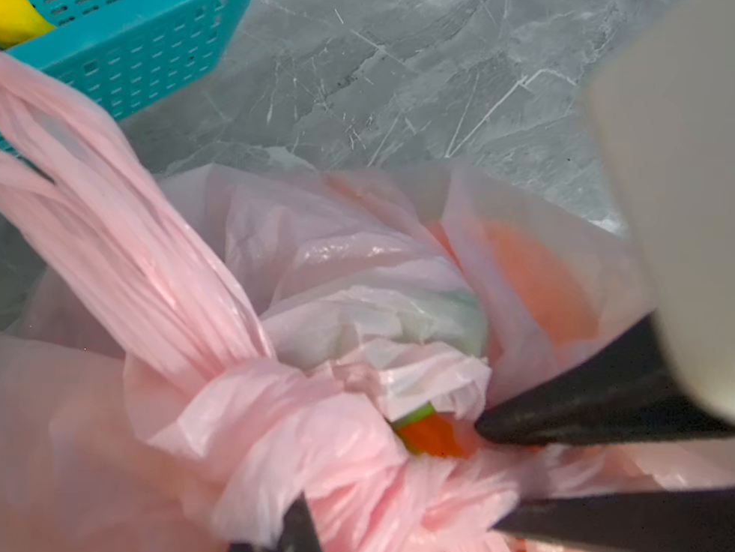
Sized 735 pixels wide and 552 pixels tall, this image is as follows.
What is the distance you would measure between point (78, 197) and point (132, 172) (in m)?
0.012

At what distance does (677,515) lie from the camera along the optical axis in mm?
105

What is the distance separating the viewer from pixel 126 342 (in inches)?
3.88

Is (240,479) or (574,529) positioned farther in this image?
(574,529)

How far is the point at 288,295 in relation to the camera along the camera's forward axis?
5.09 inches

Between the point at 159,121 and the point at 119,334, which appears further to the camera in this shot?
the point at 159,121

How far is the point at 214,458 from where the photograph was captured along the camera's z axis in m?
0.091

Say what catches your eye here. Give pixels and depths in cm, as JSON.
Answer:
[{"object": "fruit", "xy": [431, 434], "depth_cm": 12.8}, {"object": "knot", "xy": [276, 430], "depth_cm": 9.1}]

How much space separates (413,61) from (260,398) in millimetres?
277

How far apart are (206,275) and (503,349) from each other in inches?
3.28

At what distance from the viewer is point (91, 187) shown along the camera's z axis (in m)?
0.092

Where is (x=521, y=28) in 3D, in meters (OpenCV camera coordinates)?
(0.103, -0.161, 0.359)

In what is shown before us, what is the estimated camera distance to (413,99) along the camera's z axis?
12.39 inches

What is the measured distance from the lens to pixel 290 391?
97 millimetres

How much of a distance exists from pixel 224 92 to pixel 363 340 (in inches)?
8.31

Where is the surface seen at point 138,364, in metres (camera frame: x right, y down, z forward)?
(-0.049, 0.017, 0.102)

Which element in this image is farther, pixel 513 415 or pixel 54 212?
pixel 513 415

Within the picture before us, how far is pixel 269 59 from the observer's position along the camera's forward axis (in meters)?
0.291
